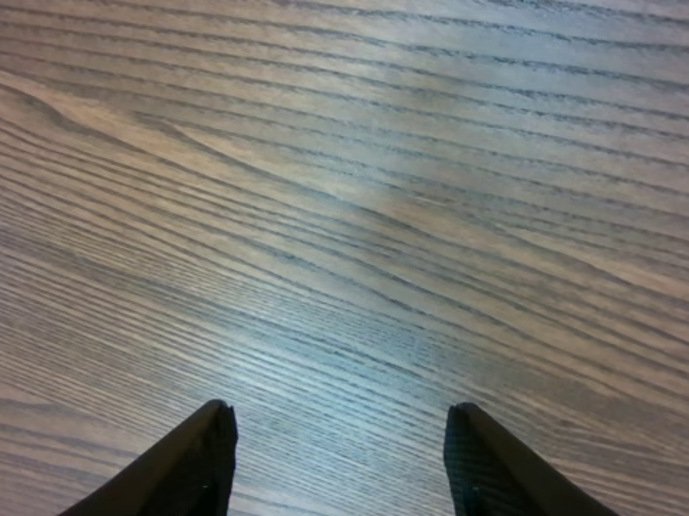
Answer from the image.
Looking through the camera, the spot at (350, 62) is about 17.5 centimetres away.
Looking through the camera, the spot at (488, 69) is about 16.8 centimetres away.
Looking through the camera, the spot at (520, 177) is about 17.6 centimetres away.
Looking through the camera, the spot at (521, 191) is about 17.8 centimetres away.
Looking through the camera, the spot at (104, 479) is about 25.8 centimetres away.
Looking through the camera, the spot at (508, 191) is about 17.8 centimetres away.
